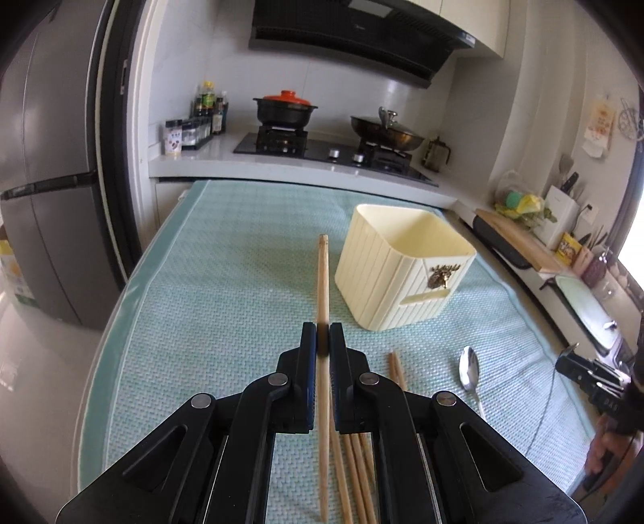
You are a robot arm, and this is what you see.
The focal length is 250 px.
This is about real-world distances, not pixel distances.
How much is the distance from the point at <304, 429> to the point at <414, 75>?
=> Around 136.3 centimetres
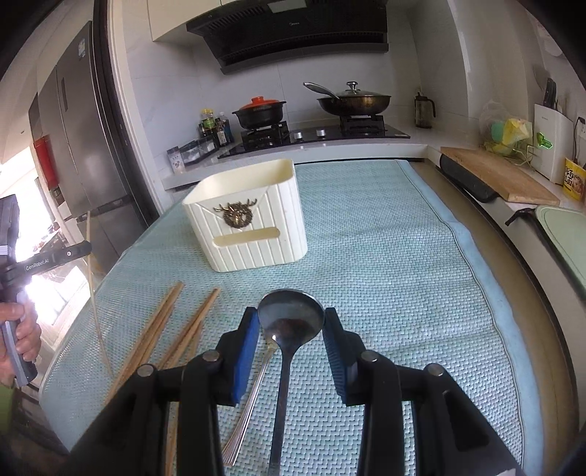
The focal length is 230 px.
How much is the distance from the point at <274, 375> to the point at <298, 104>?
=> Around 128.1 centimetres
